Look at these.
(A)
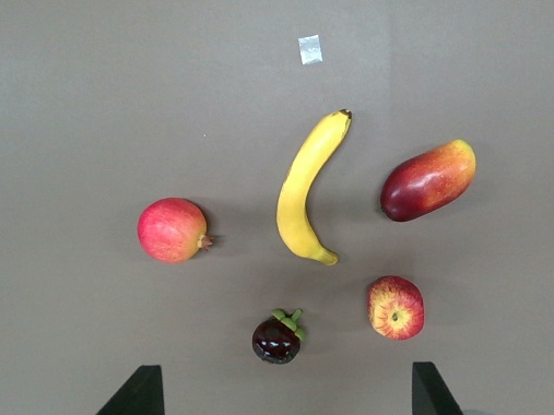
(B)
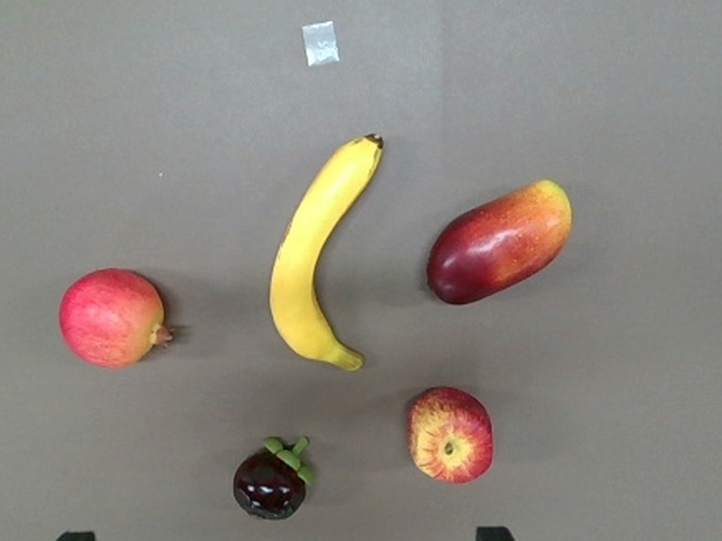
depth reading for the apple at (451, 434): 496 mm.
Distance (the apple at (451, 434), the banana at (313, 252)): 176 mm.
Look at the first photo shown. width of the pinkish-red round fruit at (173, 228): 78 mm.
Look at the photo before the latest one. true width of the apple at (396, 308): 66 mm.
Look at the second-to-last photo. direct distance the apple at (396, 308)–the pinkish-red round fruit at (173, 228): 271 mm.
